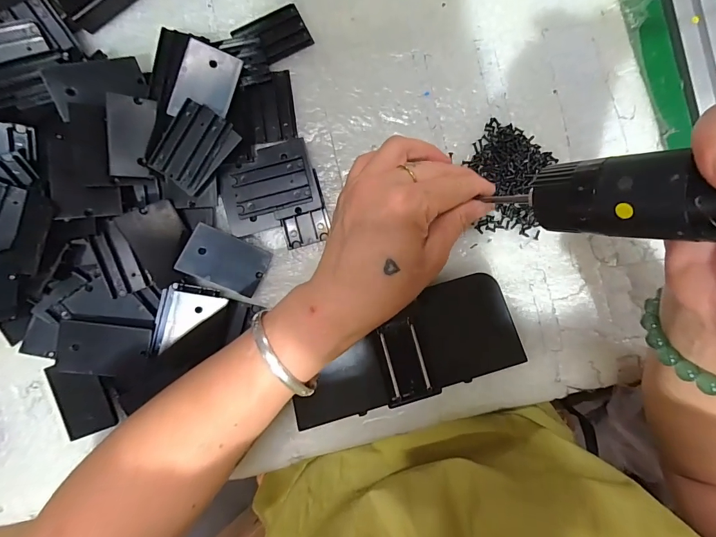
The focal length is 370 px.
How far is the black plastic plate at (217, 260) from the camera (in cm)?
26.6
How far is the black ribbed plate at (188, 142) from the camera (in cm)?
25.6
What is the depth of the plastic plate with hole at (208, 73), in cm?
26.2
